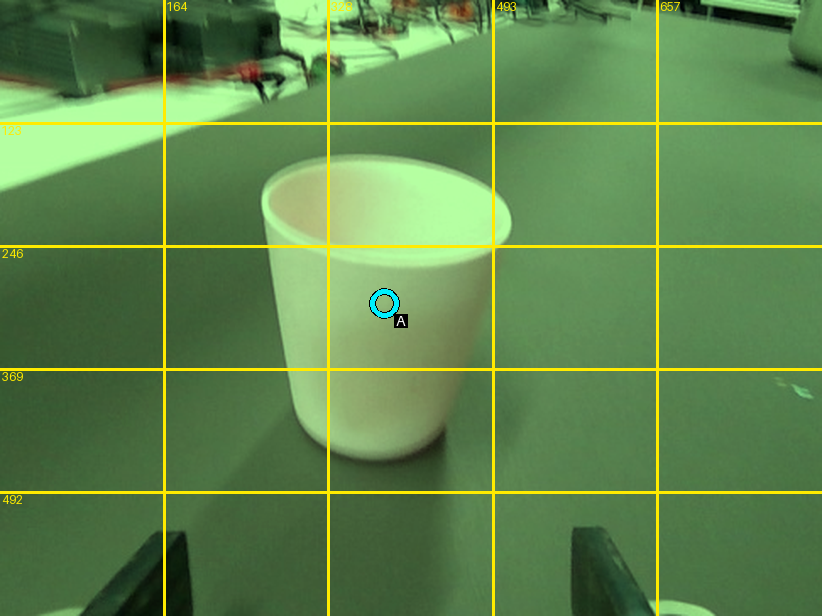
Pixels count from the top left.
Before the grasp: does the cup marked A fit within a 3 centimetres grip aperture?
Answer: No.
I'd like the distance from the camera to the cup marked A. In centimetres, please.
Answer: 17.5
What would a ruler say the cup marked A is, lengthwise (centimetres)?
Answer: 10.1
